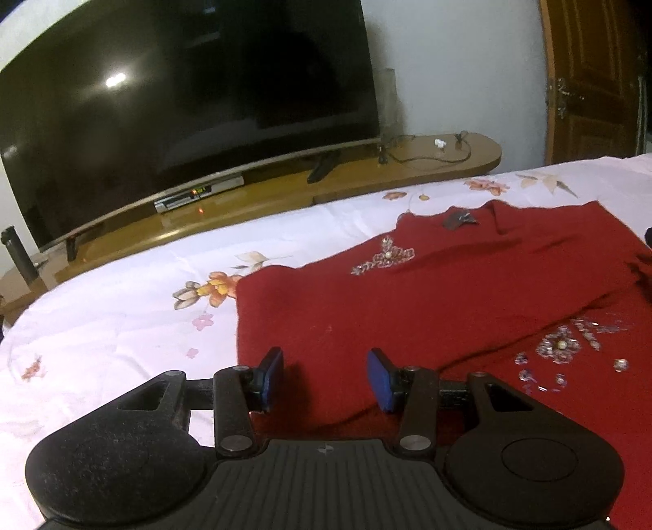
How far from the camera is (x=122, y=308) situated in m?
0.27

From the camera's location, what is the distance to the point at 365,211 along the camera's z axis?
37.2 centimetres

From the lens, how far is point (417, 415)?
73 millimetres

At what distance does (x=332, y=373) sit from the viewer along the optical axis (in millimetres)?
177

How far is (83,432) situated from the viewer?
4.9 cm

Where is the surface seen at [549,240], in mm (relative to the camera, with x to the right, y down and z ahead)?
(228, -39, 250)

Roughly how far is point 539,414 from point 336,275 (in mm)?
209

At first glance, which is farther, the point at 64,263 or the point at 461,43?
the point at 461,43

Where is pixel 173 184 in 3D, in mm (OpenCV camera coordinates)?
(-412, -257, 738)

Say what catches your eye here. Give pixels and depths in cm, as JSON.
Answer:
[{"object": "TV stand", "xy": [407, 172], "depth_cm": 72.1}, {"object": "red beaded sweater", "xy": [448, 285], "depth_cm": 23.3}]

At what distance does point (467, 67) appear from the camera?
0.90 m

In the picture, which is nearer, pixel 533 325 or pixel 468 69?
pixel 533 325

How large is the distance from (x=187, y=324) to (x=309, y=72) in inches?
27.45

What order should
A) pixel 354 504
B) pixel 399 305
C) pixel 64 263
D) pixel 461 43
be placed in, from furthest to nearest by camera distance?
pixel 461 43 → pixel 64 263 → pixel 399 305 → pixel 354 504

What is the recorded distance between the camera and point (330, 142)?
0.78 m

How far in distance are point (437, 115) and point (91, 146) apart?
46.37 inches

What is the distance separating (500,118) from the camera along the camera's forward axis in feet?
3.42

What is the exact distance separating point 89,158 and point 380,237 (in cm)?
82.7
